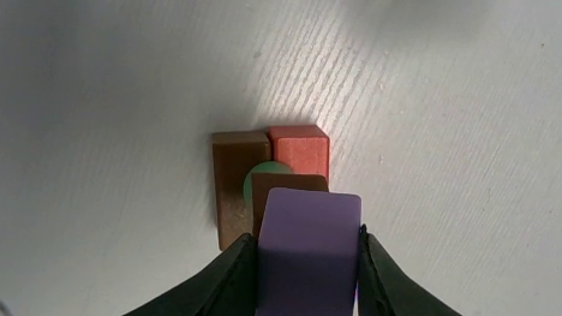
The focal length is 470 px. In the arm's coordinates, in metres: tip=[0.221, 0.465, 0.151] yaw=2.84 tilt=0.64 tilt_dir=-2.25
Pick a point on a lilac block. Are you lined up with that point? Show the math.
Lilac block: pixel (310, 228)
Where the gripper would land, going straight down: (308, 241)
Error right in the image: about -0.001 m
Error up in the image: about 0.007 m
Image right, in the arm's axes = (cos(yaw), sin(yaw)) = (cos(2.84), sin(2.84)) = (-0.955, 0.297)
Image up, in the arm's axes = (-sin(yaw), cos(yaw)) = (-0.297, -0.955)
Move = error right * image right + error up * image up = -0.001 * (-0.955, 0.297) + 0.007 * (-0.297, -0.955) = (-0.001, -0.007) m
Target = tip + move = (0.221, 0.465) + (-0.001, -0.007) = (0.220, 0.458) m
Distance to move = sqrt((-0.001)^2 + (-0.007)^2) = 0.007 m
Lined up (within 0.02 m)? 0.007 < 0.02, so yes
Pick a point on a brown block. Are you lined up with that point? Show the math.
Brown block: pixel (238, 150)
Where the gripper would land, going straight down: (308, 241)
Error right in the image: about -0.013 m
Error up in the image: about 0.008 m
Image right, in the arm's axes = (cos(yaw), sin(yaw)) = (cos(2.84), sin(2.84)) = (-0.955, 0.297)
Image up, in the arm's axes = (-sin(yaw), cos(yaw)) = (-0.297, -0.955)
Move = error right * image right + error up * image up = -0.013 * (-0.955, 0.297) + 0.008 * (-0.297, -0.955) = (0.010, -0.012) m
Target = tip + move = (0.221, 0.465) + (0.010, -0.012) = (0.231, 0.453) m
Distance to move = sqrt(0.010^2 + (-0.012)^2) = 0.016 m
Lined up (within 0.02 m)? 0.016 < 0.02, so yes
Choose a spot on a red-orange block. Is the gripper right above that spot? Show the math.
Red-orange block: pixel (299, 145)
Where the gripper would land, going straight down: (308, 241)
Error right in the image: about 0.019 m
Error up in the image: about 0.008 m
Image right, in the arm's axes = (cos(yaw), sin(yaw)) = (cos(2.84), sin(2.84)) = (-0.955, 0.297)
Image up, in the arm's axes = (-sin(yaw), cos(yaw)) = (-0.297, -0.955)
Move = error right * image right + error up * image up = 0.019 * (-0.955, 0.297) + 0.008 * (-0.297, -0.955) = (-0.021, -0.002) m
Target = tip + move = (0.221, 0.465) + (-0.021, -0.002) = (0.200, 0.463) m
Distance to move = sqrt((-0.021)^2 + (-0.002)^2) = 0.021 m
Lined up (within 0.02 m)? 0.021 >= 0.02, so no
